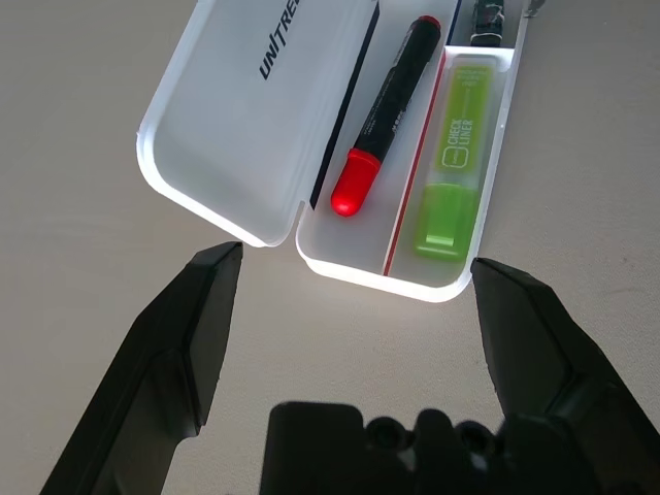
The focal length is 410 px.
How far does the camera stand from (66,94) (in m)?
0.335

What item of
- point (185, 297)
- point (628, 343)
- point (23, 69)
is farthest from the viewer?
point (23, 69)

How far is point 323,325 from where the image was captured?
20.6 cm

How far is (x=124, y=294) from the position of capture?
24.8 centimetres

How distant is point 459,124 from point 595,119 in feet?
0.221

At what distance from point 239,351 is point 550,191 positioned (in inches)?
6.88

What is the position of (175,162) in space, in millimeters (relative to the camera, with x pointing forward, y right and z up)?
(152, -57, 32)

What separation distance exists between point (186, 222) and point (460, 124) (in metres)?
0.168

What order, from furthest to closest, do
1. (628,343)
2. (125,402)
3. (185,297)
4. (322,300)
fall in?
1. (322,300)
2. (628,343)
3. (185,297)
4. (125,402)

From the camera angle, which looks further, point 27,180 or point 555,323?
point 27,180

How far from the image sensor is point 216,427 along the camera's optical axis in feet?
0.668

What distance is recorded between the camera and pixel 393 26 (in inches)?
9.90

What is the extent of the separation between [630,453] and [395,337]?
5.06 inches

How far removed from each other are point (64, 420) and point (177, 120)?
190 mm

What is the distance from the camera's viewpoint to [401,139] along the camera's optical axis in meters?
0.225

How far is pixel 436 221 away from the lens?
0.194 meters

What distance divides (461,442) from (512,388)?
4.3cm

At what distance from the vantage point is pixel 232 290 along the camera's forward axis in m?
0.115

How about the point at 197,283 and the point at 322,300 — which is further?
the point at 322,300

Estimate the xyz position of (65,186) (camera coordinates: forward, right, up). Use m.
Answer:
(0.296, -0.192, 0.046)

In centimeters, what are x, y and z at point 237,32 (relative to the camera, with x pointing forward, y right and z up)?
(16.9, -3.8, 9.0)

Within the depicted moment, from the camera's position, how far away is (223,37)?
0.531 feet
